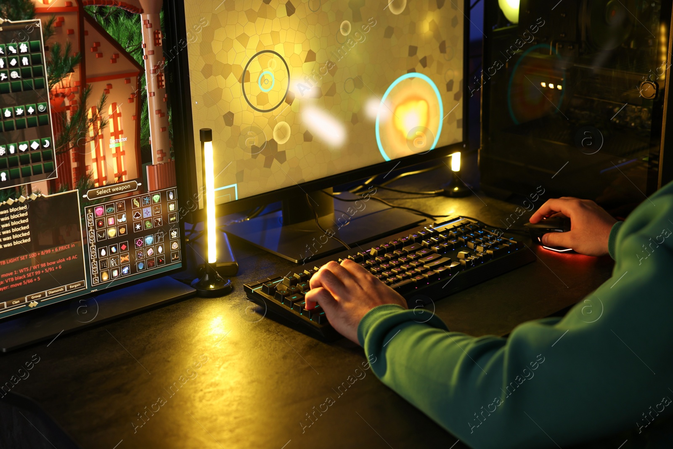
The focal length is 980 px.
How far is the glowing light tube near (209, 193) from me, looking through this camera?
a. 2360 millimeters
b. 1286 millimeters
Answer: b
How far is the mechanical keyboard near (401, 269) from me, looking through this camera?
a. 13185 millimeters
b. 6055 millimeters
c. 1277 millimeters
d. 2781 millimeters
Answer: c
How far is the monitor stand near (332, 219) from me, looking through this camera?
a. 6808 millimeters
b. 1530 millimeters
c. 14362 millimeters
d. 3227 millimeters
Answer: b
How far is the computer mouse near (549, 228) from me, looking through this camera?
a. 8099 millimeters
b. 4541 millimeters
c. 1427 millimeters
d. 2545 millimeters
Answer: c
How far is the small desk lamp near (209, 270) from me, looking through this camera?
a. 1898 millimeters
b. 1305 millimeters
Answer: b
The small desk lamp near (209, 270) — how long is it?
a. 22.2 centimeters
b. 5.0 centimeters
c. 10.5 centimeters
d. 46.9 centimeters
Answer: a
